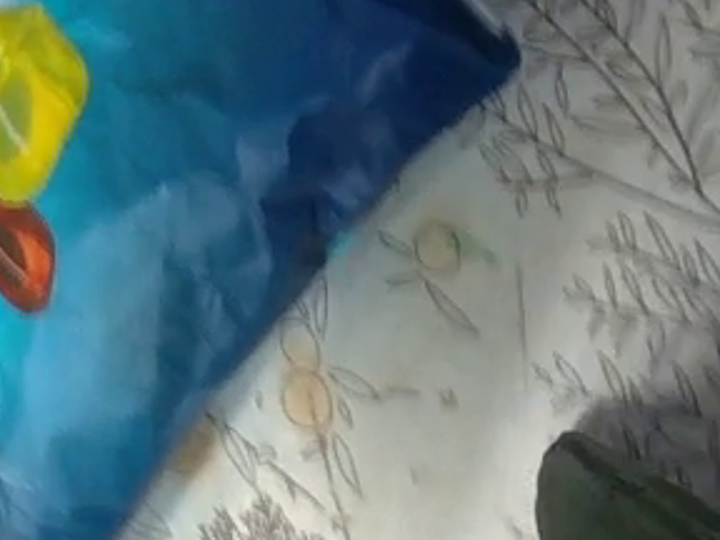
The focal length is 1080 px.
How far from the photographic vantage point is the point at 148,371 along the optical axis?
6.72 inches

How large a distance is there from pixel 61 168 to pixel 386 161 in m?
0.05

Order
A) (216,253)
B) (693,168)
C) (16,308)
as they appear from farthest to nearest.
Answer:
1. (16,308)
2. (216,253)
3. (693,168)

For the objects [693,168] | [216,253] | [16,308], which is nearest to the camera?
[693,168]

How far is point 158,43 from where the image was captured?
0.500 ft

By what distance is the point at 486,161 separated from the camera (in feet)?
0.51

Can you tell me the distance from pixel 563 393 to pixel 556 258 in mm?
19

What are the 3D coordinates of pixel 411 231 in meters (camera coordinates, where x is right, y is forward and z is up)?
(0.007, 0.167, 0.006)

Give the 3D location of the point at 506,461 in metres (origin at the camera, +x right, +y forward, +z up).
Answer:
(0.021, 0.162, -0.028)

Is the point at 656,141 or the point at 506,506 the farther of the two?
the point at 506,506

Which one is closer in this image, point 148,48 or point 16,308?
point 148,48

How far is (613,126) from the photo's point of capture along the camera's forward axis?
0.466ft

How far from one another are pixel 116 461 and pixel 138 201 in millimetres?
53

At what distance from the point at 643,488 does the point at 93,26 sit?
100 millimetres

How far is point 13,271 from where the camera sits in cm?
17.3

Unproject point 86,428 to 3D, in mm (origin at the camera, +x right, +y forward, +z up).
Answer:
(-47, 181, -27)

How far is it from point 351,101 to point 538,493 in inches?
2.33

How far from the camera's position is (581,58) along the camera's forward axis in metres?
0.14

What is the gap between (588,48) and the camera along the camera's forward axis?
142mm

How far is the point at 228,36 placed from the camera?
0.478ft

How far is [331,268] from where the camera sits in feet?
0.59

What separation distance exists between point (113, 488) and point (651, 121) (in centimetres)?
11.2
